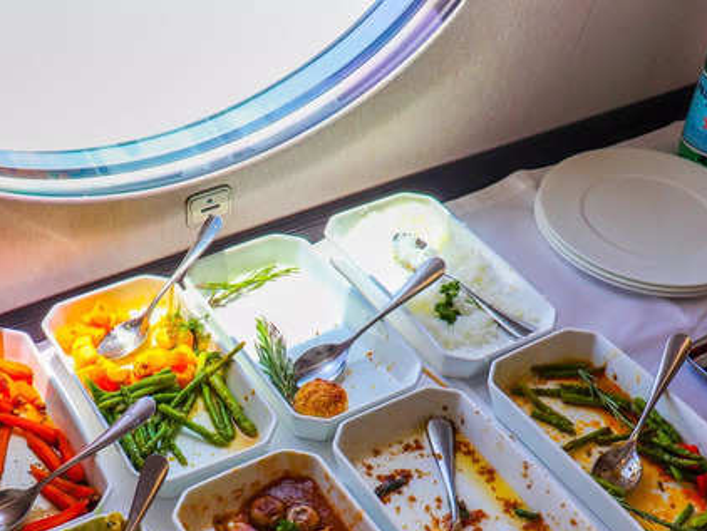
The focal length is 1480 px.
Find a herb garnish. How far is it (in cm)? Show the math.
Position in the image: (245, 283)
Opposite edges: (206, 300), (297, 267)
Size in pixels = √((297 − 206)² + (300 − 267)²) = 97 px
Physical size ≈ 9.4 cm
Distance from the camera = focal length × physical size ÷ size in pixels = 1480 × 9.4 ÷ 97 = 143.4 cm
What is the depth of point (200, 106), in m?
1.406
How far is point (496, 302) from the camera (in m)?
1.438
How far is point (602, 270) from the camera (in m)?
1.470
